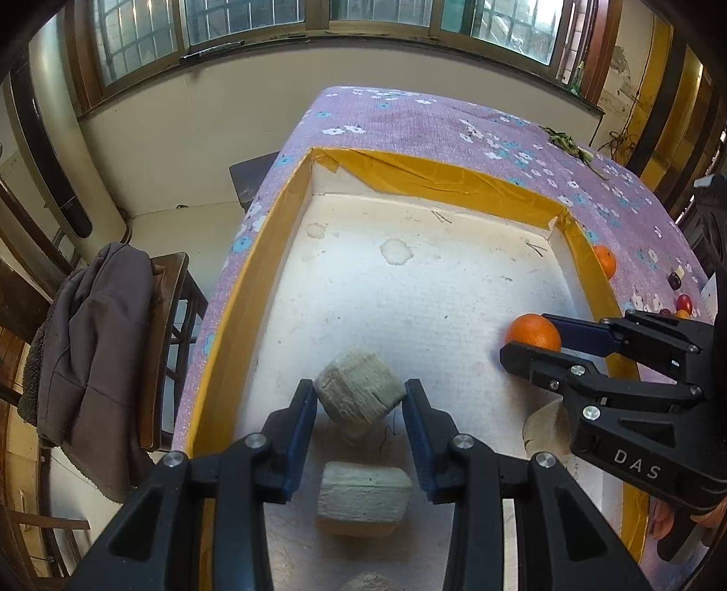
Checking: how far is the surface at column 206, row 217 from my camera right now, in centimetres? 135.8 centimetres
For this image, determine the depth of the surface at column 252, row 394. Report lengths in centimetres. 12.5 centimetres
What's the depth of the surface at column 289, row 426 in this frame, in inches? 3.3 inches
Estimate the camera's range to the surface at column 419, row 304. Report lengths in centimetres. 16.8 centimetres
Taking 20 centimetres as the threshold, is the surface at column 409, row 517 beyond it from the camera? no
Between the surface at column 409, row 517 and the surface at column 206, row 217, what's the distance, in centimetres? 163.4 centimetres
